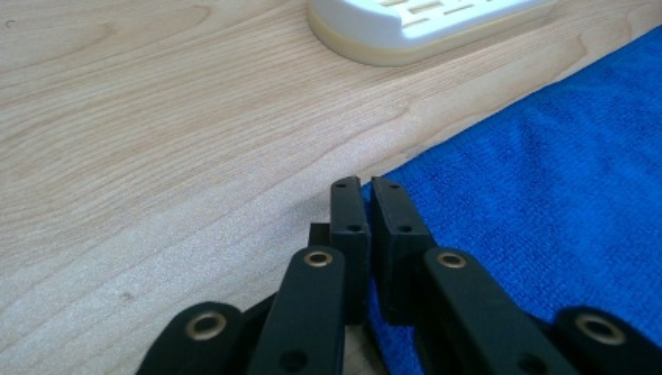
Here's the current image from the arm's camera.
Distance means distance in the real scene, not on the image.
Input: Length of the straight line joining point (x=170, y=132) and point (x=145, y=53)?
Output: 44 mm
Input: What's the depth to point (x=417, y=53)?
Output: 158 mm
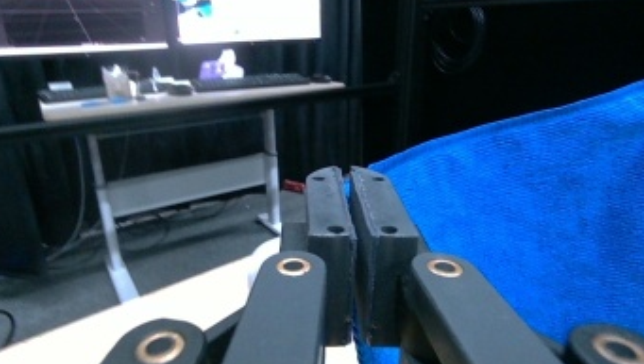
Input: Length of the straight line joining point (x=289, y=27) and point (x=27, y=202)?
Output: 1208 mm
Input: What's the depth to point (x=27, y=202)?
Output: 1316 mm
